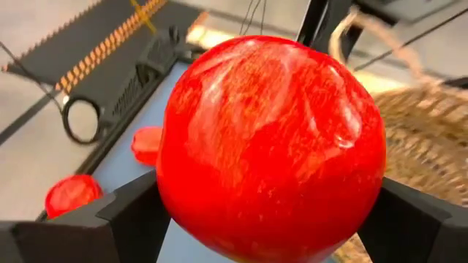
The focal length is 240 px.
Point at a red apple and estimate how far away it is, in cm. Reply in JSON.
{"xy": [270, 147], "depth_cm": 6.3}
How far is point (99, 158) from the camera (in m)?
0.46
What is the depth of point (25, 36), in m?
1.92
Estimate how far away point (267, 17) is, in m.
2.47
